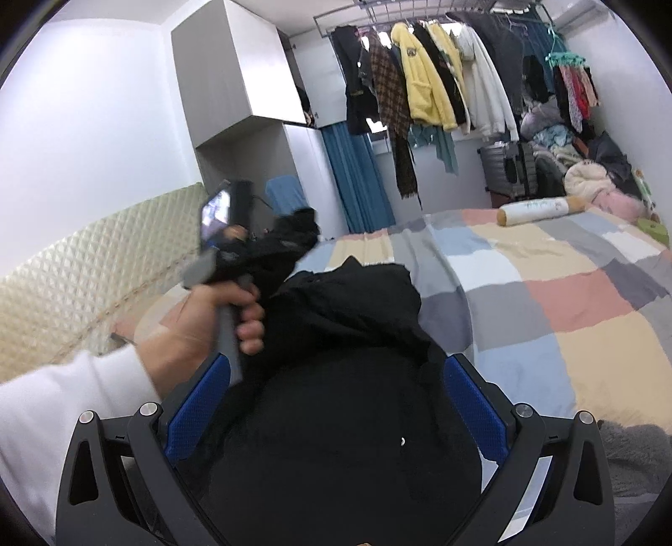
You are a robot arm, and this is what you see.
Question: Answer this for the image: point (353, 487) closer to the camera than point (416, 437)? Return a boolean.
Answer: True

Question: What is the depth value of point (343, 125), in mm?
Answer: 1948 millimetres

Question: What's the spatial distance between point (428, 446) and point (343, 125), in mm?
Answer: 2301 millimetres

Question: Find out if point (510, 327) is farther than 200 millimetres from the camera
Return a boolean.
Answer: True

Question: Which is more close to camera, point (428, 446) or point (142, 217)?
Answer: Point (428, 446)

